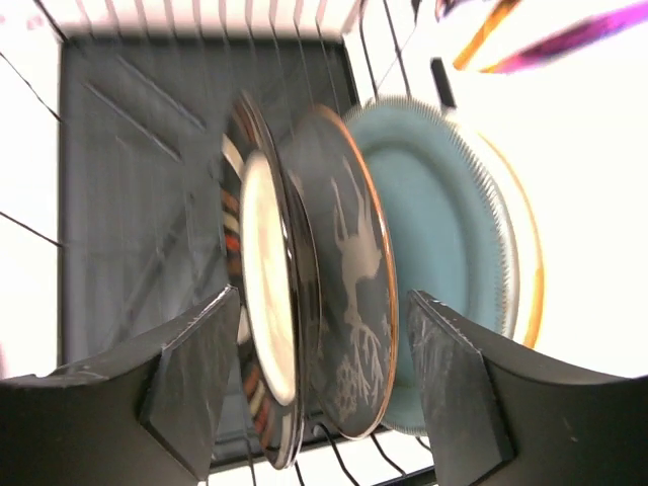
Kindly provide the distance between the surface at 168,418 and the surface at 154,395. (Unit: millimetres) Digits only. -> 10
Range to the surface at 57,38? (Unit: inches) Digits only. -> 15.1
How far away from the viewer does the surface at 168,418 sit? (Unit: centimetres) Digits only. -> 8.6
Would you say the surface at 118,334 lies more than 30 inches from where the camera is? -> Nope
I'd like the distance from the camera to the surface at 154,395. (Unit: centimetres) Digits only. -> 7.9
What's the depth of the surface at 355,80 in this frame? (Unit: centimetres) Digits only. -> 44.9
